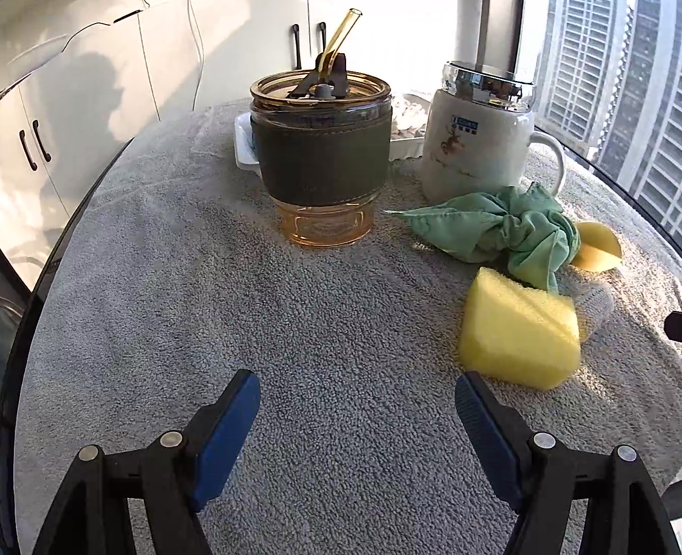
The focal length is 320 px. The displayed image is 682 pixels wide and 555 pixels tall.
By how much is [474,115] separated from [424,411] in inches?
7.49

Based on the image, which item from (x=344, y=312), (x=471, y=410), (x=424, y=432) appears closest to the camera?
(x=471, y=410)

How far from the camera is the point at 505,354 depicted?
0.439ft

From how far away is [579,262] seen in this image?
192mm

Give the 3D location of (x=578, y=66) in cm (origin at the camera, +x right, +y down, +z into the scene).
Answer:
(70.0, -65.6, 58.3)

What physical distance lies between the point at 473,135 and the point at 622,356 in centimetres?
18.7

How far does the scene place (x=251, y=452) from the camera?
0.422 ft

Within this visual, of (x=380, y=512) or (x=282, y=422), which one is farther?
(x=282, y=422)

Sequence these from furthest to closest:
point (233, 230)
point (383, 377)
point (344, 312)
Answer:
point (233, 230), point (344, 312), point (383, 377)

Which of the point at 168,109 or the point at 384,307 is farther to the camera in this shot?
the point at 168,109

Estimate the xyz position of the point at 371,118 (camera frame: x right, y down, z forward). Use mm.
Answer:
(16, -87, 157)

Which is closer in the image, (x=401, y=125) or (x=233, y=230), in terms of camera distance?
(x=233, y=230)

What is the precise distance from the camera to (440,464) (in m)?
0.12

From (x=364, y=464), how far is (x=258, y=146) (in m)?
0.18

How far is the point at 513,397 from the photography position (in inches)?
5.52

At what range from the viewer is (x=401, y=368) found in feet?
0.52

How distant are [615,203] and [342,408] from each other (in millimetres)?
402

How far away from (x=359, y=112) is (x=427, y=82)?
0.75 meters

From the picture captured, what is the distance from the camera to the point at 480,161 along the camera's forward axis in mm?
203

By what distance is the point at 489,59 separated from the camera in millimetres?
626

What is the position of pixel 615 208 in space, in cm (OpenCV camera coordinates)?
(33.1, -9.0, 26.9)

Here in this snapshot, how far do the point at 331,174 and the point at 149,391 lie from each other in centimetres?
16.4

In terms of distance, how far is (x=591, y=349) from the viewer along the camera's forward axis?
15.3cm
